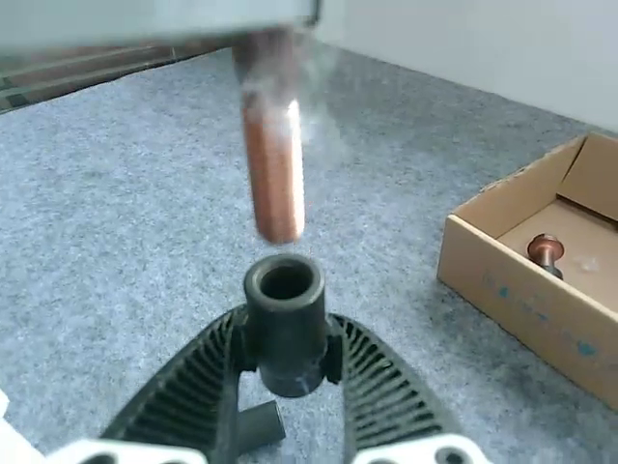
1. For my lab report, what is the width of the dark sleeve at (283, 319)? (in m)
0.018 m
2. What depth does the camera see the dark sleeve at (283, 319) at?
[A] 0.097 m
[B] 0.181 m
A
